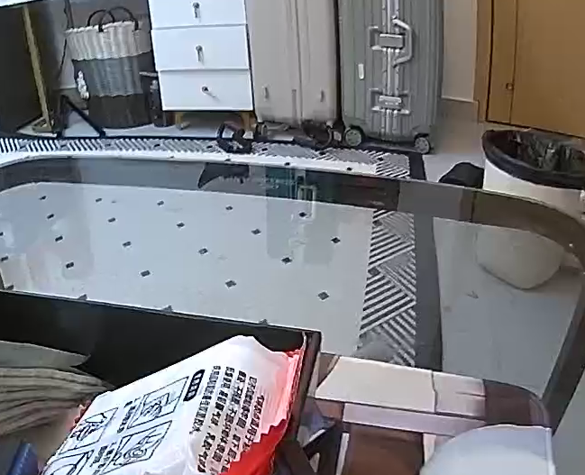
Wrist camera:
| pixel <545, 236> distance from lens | 48.9cm |
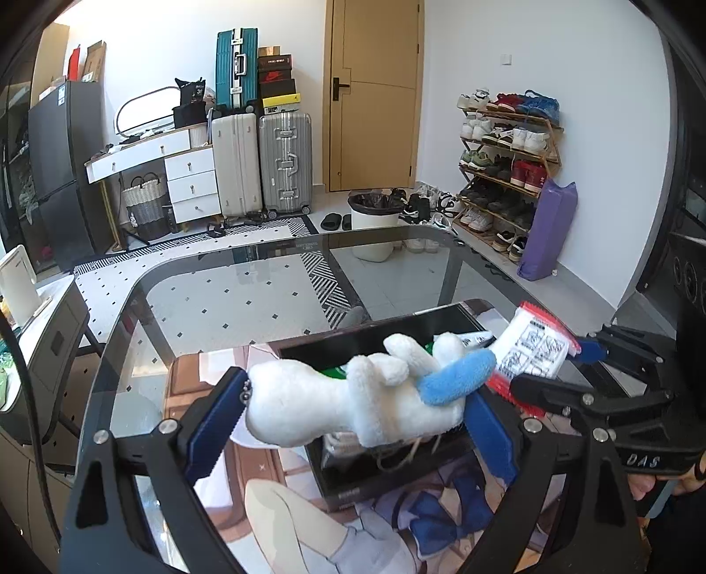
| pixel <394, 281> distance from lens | 46.5cm |
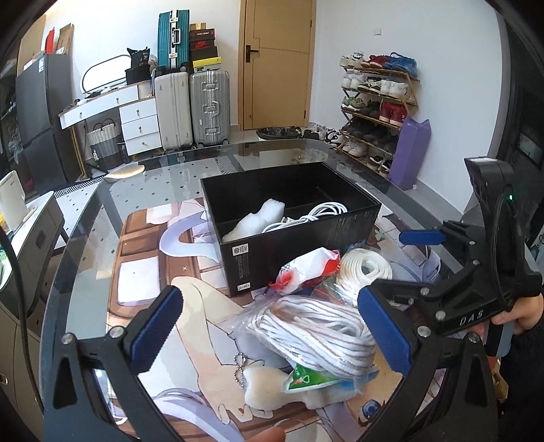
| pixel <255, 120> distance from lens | 228.2cm |
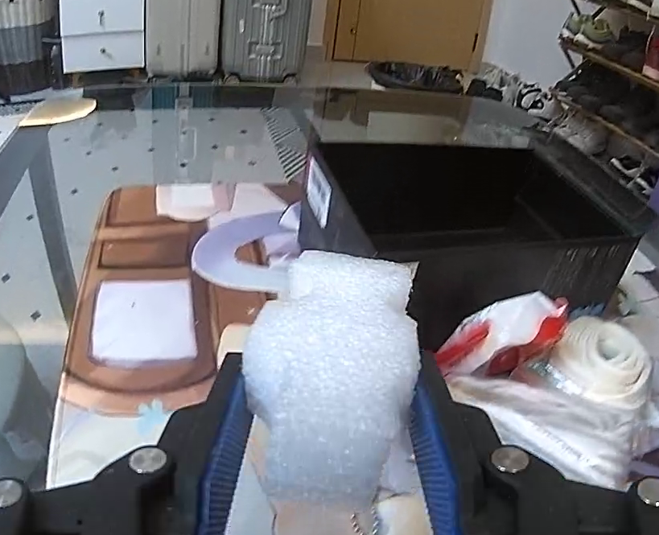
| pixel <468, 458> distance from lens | 7.9cm |
